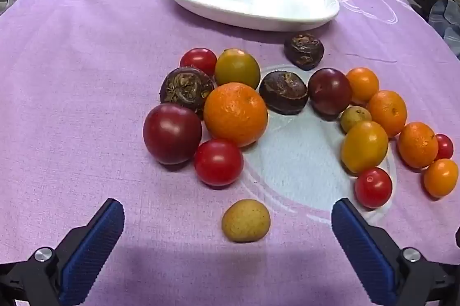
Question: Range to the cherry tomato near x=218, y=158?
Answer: 152 millimetres

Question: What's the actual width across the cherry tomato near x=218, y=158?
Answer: 30 millimetres

